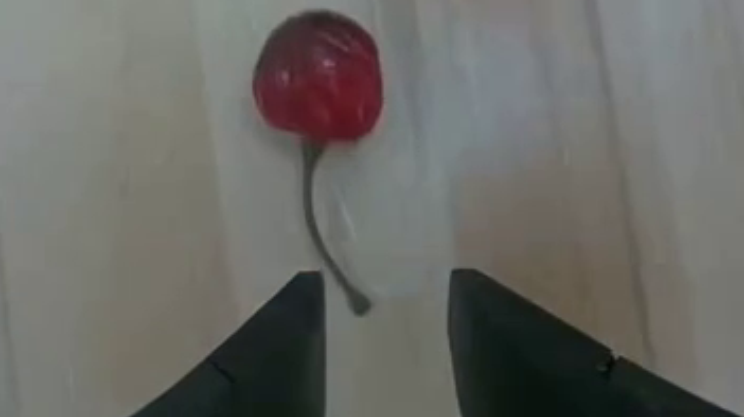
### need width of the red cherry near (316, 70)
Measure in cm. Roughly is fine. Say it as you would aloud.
Two centimetres.

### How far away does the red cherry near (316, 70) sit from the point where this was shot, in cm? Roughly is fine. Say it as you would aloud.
Twelve centimetres.

